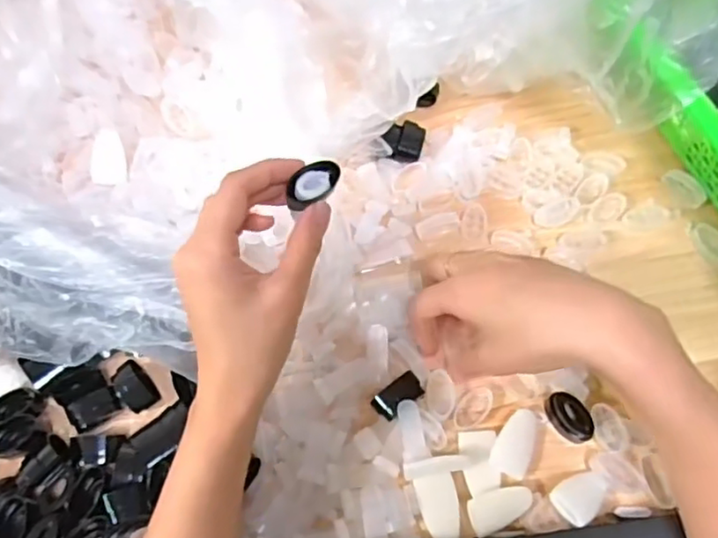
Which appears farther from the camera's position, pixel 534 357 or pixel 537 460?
pixel 537 460

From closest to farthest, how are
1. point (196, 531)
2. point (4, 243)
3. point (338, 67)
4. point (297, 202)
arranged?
1. point (196, 531)
2. point (297, 202)
3. point (4, 243)
4. point (338, 67)

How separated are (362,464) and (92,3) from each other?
0.448m

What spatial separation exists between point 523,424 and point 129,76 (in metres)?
0.407

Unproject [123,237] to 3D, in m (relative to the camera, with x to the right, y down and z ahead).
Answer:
(-0.155, -0.021, 0.409)

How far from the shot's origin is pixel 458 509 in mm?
383

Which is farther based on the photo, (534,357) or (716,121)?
(716,121)

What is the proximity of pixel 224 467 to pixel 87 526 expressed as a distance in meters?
0.114

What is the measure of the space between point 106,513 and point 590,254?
37.0 centimetres

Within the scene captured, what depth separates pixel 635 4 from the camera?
385 mm

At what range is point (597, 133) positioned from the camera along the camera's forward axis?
512 millimetres

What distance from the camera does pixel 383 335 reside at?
42.5 cm

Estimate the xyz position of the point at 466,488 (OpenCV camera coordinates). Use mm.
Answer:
(66, 136, 390)

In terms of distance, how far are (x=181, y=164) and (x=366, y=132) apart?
0.147 metres

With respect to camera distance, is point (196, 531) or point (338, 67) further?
point (338, 67)

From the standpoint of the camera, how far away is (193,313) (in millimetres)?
331

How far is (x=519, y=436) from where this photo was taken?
0.402m

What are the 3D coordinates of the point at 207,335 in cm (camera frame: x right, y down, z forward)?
(-7.9, 3.5, 32.6)

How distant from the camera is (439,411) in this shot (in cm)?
40.8

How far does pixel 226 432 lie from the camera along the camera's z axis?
1.048 ft

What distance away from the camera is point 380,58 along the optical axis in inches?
16.83

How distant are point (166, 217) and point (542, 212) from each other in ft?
0.908

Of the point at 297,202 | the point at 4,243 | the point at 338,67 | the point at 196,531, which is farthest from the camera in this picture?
the point at 338,67
